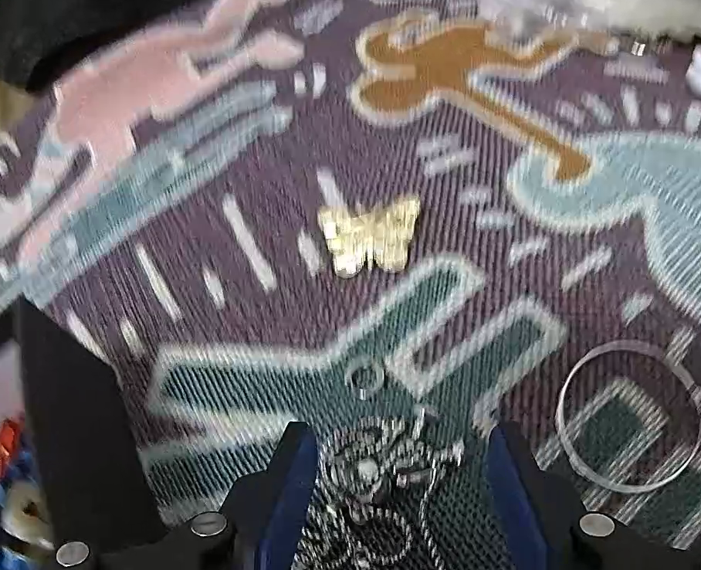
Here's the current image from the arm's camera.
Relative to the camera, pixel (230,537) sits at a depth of 7.3 cm.
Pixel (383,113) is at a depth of 23.4 cm.
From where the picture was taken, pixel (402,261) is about 17.6 cm away.
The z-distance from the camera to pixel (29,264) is 23.8 cm.
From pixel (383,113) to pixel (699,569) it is 23.0 cm.
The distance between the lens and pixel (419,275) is 17.4 cm.
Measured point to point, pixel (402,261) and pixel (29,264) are 22.2 cm apart.
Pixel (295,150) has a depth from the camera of 23.1 cm.
